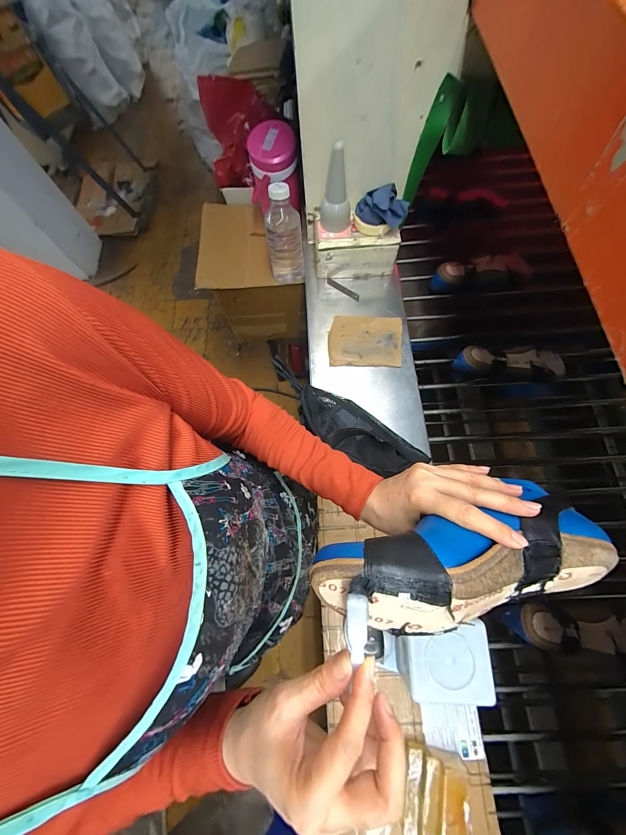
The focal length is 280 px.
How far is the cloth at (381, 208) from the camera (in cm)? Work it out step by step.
Edge pixels: (356, 206), (408, 206)
Physical span ≈ 11.4 cm
Apparent span = 408 − 356 = 52 px
Depth = focal length × physical span / apparent span = 280 × 11.4 / 52 = 61.4 cm
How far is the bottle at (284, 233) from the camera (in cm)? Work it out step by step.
Edge pixels: (278, 181), (289, 284)
Physical span ≈ 26.8 cm
Apparent span = √((289 − 278)² + (284 − 181)²) = 104 px
Depth = focal length × physical span / apparent span = 280 × 26.8 / 104 = 72.2 cm
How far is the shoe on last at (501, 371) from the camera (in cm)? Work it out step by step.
Edge pixels: (452, 369), (565, 373)
Physical span ≈ 25.9 cm
Apparent span = √((565 − 452)² + (373 − 369)²) = 113 px
Depth = focal length × physical span / apparent span = 280 × 25.9 / 113 = 64.2 cm
